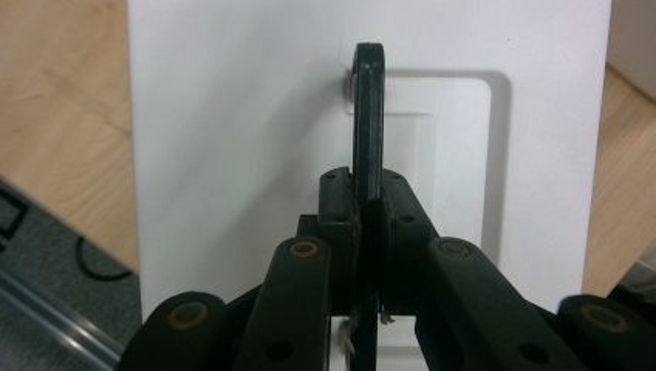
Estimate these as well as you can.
Q: the camera and the spot at (95, 48) more than 160 millimetres apart?
A: yes
Q: Tell me if the spot at (235, 34) is nearer to the camera than 72 millimetres.
A: no
Q: I need to know: is the spot at (78, 291) over 500 millimetres from the camera?
A: yes
Q: Which is farther from the spot the photo was taken from, the spot at (79, 286) or the spot at (30, 129)?
A: the spot at (79, 286)
Q: How far is the spot at (79, 286) located from the spot at (78, 291)? Roughly is fine. Say it as you would aloud.
A: fourteen millimetres
Q: Work out how far the spot at (610, 234) is from the spot at (95, 48). Roughly is fine. Say it as you would aloud.
A: three hundred seventy-seven millimetres
